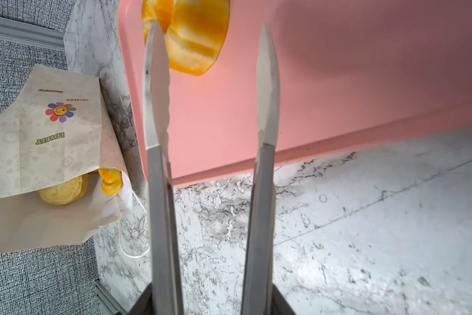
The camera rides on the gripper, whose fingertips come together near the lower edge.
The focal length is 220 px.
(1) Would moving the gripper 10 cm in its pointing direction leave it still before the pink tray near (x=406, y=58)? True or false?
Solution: False
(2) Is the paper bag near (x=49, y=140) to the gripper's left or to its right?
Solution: Looks like left.
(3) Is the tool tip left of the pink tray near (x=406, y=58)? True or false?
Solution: True
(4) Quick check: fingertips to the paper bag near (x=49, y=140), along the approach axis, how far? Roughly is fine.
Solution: About 0.25 m.
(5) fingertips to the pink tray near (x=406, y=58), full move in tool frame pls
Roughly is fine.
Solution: Go 0.10 m to the right, 0.08 m up and 0.07 m forward.
